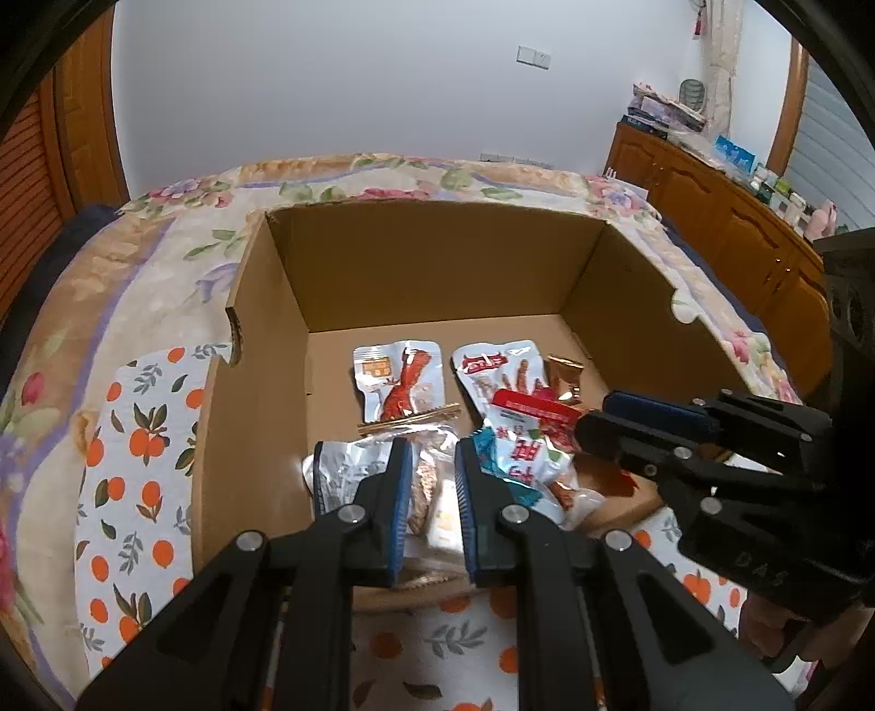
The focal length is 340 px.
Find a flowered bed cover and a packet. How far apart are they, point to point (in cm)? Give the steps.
Flowered bed cover: at (156, 314), depth ≈ 30.7 cm
Packet: at (399, 376), depth ≈ 25.9 cm
Difference across the image ≈ 32.5 cm
Depth difference = 30.7 − 25.9 = 4.8 cm
Distance = √(difference across the image² + depth difference²) = √(32.5² + 4.8²) = 32.9 cm
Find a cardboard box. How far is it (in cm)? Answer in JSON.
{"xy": [329, 280], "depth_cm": 26.2}
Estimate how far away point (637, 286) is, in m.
0.255
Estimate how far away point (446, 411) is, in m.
0.211
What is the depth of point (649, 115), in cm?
110.3
